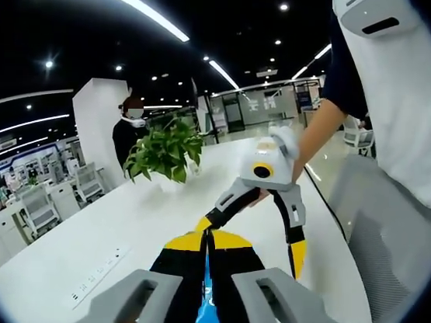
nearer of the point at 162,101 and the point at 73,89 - The point at 73,89.
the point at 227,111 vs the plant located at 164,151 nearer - The plant located at 164,151.
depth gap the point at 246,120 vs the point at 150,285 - 5.40 metres.
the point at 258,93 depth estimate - 5.23 metres.
